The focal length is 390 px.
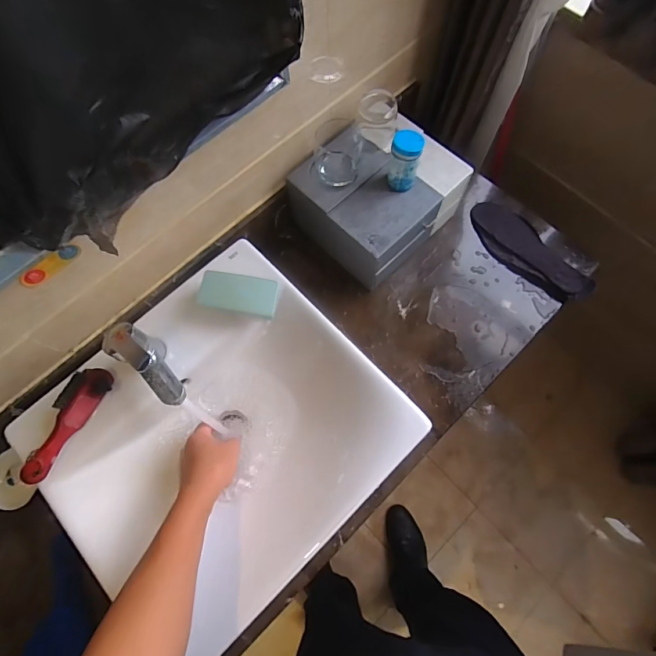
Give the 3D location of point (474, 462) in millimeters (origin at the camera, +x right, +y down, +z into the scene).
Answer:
(462, 425, 1226)

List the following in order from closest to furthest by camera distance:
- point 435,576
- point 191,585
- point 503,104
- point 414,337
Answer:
1. point 191,585
2. point 414,337
3. point 503,104
4. point 435,576

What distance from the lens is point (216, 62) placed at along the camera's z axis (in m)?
0.423

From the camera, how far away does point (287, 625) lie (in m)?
1.102

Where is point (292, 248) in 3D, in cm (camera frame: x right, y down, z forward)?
(-7.3, -16.3, 79.7)

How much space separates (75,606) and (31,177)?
606 millimetres

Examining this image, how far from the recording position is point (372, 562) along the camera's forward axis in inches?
45.33

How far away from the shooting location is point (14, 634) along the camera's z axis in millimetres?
601

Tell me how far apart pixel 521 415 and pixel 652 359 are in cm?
40.3

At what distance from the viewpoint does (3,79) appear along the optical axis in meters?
0.313

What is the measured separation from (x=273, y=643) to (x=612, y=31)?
64.03 inches

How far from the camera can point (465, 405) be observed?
66.9 centimetres

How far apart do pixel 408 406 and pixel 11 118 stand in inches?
20.72

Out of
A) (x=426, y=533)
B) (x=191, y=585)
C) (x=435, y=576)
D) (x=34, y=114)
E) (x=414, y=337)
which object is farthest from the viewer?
(x=426, y=533)

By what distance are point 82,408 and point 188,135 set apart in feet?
1.301

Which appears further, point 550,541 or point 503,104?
point 550,541

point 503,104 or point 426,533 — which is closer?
point 503,104

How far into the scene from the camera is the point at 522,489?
119.6cm

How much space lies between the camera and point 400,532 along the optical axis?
1.166 m

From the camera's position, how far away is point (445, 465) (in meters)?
1.220

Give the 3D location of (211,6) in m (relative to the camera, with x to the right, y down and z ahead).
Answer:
(-0.117, -0.323, 0.389)

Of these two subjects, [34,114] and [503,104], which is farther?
[503,104]

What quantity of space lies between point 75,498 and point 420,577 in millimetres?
947
